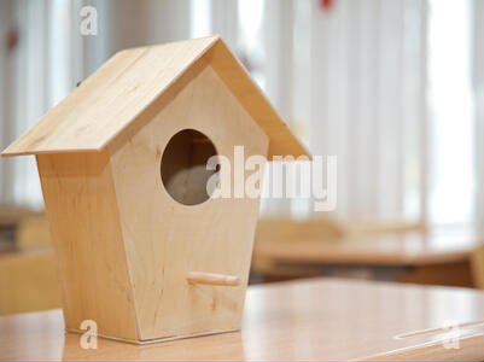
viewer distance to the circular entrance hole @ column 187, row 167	1092 millimetres
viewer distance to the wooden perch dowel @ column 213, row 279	1015 millimetres
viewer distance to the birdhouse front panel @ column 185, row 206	1025 millimetres
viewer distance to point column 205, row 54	1039 millimetres
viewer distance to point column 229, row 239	1060 millimetres
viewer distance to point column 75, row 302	1042 millimetres
